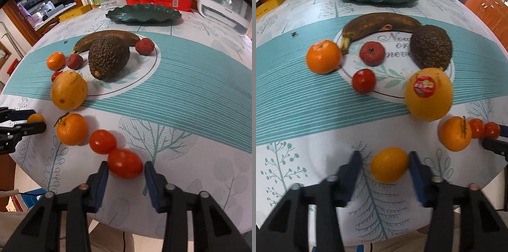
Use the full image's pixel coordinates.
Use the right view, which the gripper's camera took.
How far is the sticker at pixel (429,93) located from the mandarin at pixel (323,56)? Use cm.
Around 11.7cm
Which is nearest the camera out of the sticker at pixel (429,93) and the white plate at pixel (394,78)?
The sticker
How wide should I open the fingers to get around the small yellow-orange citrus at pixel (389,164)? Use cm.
Around 3.6cm
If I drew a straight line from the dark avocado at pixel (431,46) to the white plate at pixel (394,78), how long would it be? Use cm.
Around 6.3cm
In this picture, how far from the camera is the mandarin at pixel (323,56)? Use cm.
Around 11.7cm
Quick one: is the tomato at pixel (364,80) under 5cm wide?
Yes
